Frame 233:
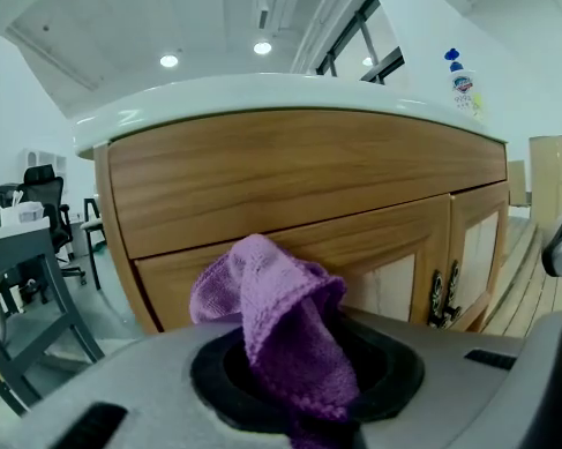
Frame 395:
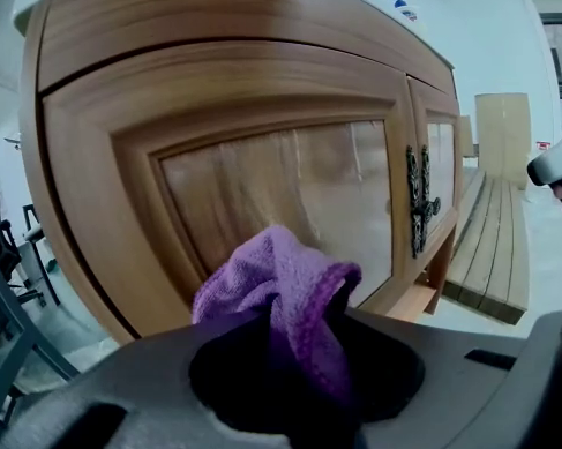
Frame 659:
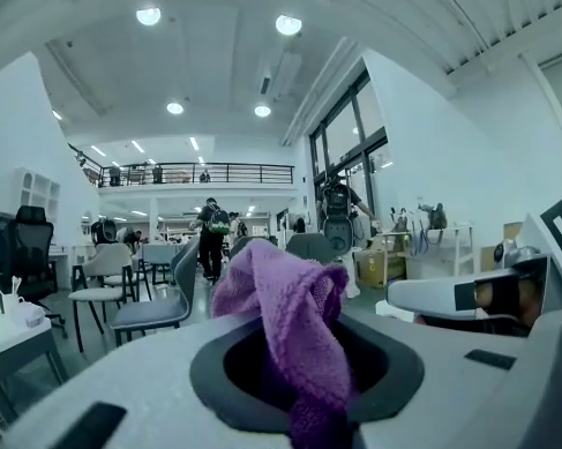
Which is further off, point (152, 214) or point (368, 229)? point (152, 214)
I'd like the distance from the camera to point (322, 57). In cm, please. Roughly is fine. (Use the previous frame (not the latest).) about 8 centimeters
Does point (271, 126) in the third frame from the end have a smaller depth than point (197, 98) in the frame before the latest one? no
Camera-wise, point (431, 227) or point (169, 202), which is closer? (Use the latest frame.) point (431, 227)
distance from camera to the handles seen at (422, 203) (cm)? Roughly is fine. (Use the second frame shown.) about 17 centimeters
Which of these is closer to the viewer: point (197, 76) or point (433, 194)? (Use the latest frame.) point (433, 194)
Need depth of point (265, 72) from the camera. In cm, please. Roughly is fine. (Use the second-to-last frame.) about 7 centimeters
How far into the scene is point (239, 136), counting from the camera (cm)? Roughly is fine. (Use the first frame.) about 9 centimeters
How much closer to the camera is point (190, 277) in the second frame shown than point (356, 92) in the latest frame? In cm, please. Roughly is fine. 336 centimeters
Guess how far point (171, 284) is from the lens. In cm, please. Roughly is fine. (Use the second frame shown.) about 8 centimeters
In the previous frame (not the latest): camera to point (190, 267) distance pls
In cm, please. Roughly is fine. about 9 centimeters
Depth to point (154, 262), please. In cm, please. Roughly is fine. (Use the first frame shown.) about 9 centimeters
